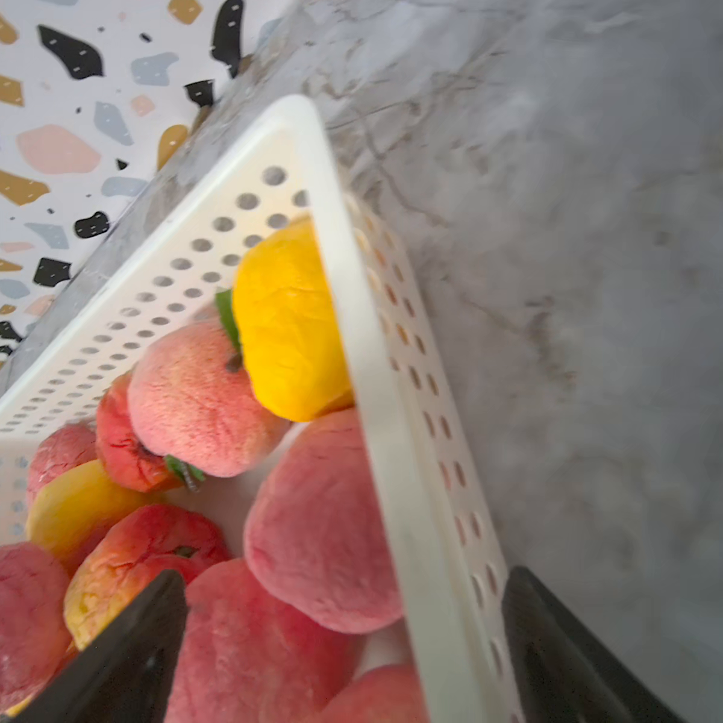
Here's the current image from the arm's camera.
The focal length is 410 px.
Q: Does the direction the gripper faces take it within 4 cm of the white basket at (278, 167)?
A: No
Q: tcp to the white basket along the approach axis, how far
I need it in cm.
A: 9.6 cm
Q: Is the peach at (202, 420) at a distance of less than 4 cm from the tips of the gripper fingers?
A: No
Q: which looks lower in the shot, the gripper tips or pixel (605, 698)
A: Pixel (605, 698)
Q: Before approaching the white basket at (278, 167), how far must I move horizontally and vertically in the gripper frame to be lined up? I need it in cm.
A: Left by 2.5 cm, up by 8.0 cm
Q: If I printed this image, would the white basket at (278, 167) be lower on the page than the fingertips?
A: No
